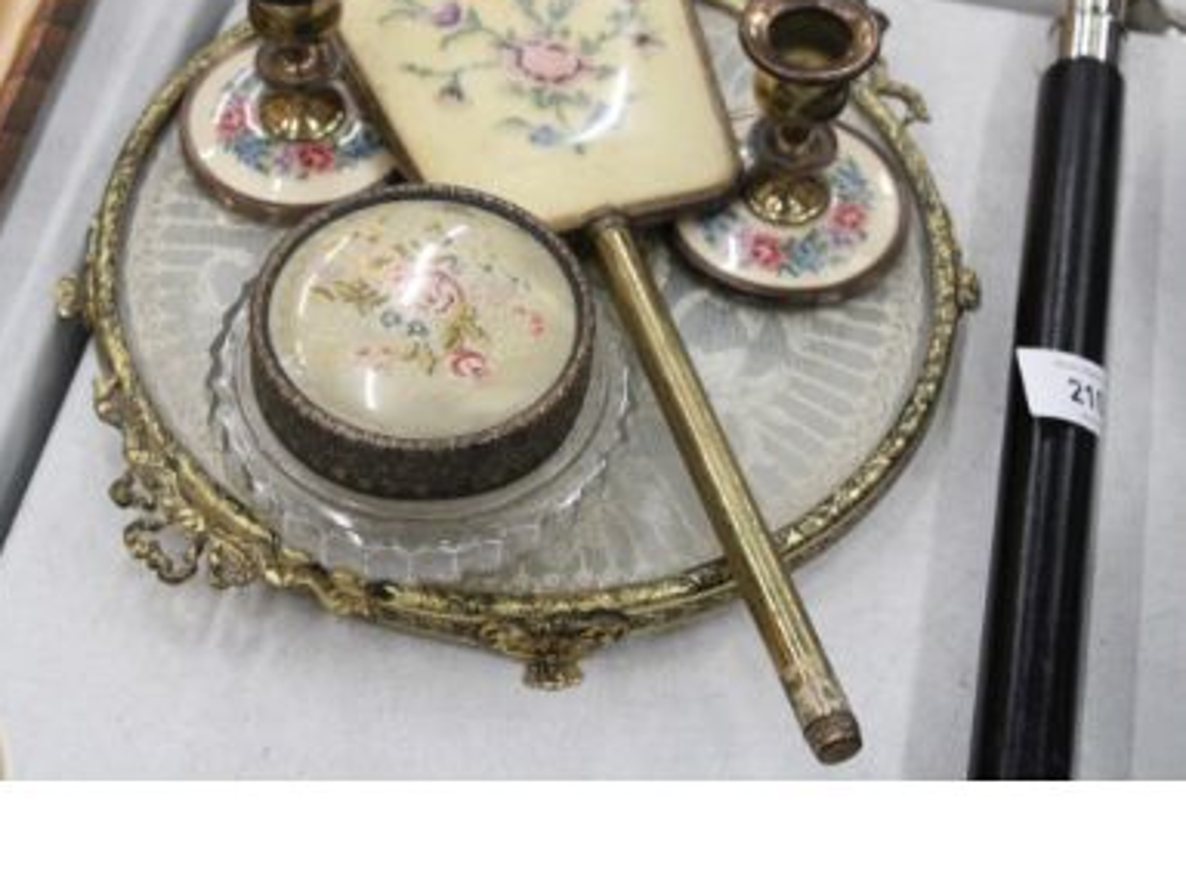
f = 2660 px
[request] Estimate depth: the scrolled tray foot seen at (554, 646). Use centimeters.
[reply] 76.4 cm
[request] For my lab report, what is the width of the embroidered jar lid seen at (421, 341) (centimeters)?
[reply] 9.4 cm
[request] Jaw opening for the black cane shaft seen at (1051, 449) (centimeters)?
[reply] 2.6 cm
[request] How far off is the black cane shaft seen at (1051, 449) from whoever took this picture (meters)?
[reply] 0.790 m
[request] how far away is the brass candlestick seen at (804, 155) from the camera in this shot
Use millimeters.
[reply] 820 mm
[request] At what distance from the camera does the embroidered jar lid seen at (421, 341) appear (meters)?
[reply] 0.740 m
